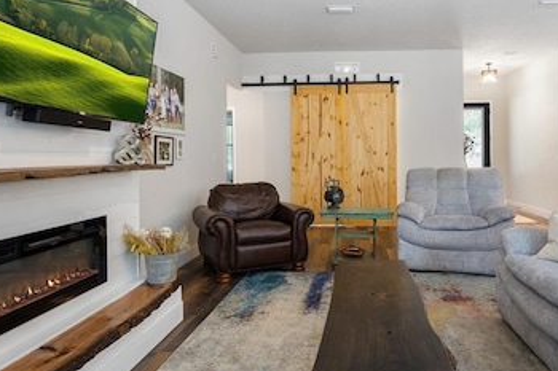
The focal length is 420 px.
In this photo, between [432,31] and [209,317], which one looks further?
[432,31]

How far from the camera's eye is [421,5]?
13.9ft

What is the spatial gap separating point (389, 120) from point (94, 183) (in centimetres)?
473

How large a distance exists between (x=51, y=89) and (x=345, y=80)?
4957 mm

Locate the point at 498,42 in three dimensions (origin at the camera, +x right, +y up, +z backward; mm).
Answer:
(3183, 2079, -5602)

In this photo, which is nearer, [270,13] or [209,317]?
[209,317]

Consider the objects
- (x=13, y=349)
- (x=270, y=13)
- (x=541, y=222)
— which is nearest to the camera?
(x=13, y=349)

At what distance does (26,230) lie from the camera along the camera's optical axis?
2.07 m

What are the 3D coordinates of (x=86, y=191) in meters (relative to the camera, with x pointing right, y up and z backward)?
(-1.01, -0.02, -2.47)

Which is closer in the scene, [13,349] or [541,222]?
[13,349]

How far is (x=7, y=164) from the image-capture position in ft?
6.44

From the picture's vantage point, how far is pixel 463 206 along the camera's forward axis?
4252mm

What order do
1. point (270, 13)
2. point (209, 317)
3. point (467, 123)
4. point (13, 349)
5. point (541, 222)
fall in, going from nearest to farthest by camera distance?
point (13, 349) → point (209, 317) → point (270, 13) → point (541, 222) → point (467, 123)

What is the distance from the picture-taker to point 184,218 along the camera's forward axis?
4517 millimetres

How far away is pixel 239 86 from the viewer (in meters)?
6.54

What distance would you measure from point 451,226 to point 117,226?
2842 mm

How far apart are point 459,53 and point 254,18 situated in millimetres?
3329

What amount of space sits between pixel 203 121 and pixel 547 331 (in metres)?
4.01

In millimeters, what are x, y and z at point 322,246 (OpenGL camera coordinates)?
(587, -734, -5357)

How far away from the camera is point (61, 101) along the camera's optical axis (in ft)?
6.86

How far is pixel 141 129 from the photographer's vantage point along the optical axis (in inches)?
113

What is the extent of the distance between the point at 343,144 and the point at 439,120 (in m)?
1.53

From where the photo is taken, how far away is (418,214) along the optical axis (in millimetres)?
4008
